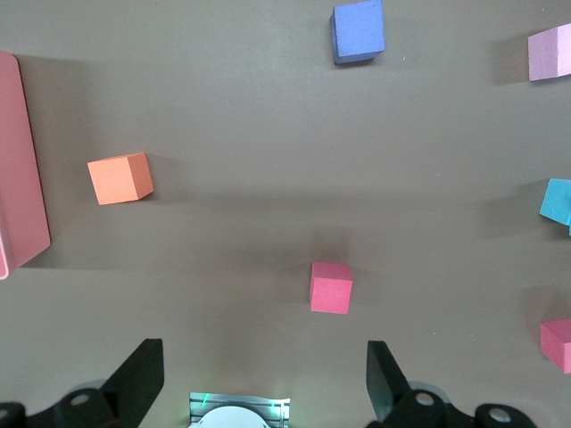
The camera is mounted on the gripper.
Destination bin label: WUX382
How far is the spot at (125, 296) beyond the spot at (253, 46) as seen from the camera?
Answer: approx. 125 millimetres
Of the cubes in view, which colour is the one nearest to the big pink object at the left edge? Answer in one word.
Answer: Orange
How far into the scene is the spot at (151, 237), counting from the camera?
Answer: approx. 580 millimetres
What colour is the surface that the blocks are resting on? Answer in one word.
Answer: Grey
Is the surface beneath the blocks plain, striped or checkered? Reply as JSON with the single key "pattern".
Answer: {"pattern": "plain"}
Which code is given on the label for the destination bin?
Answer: WUX382
camera-to-spot at (529, 411) minus camera-to-red cube @ (330, 288)?
Answer: approx. 135 millimetres
